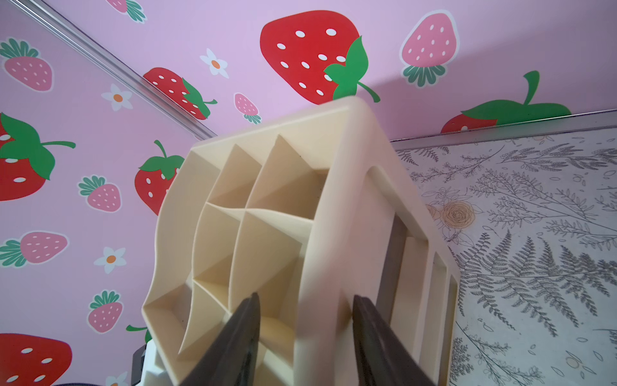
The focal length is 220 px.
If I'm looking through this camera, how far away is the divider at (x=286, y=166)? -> 14.8 cm
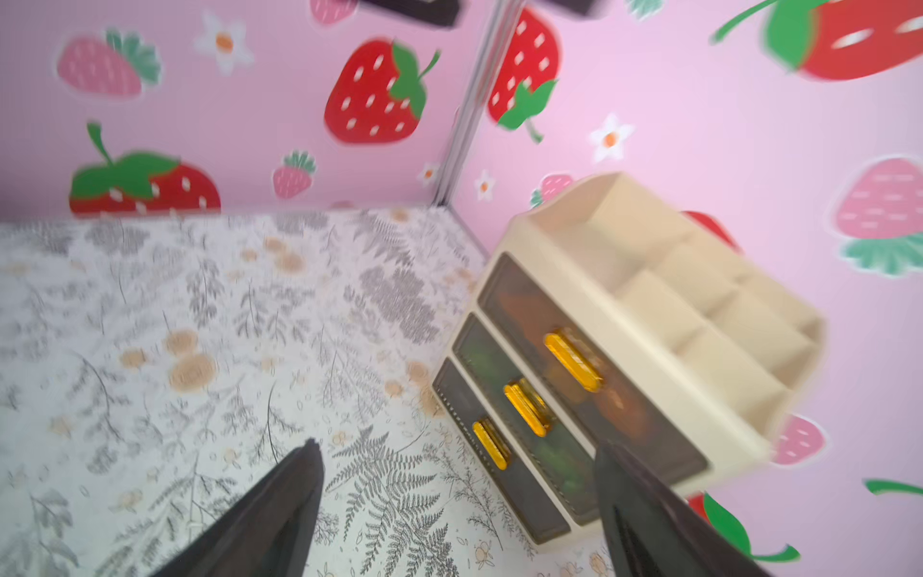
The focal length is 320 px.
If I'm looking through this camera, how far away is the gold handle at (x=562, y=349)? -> 25.7 cm
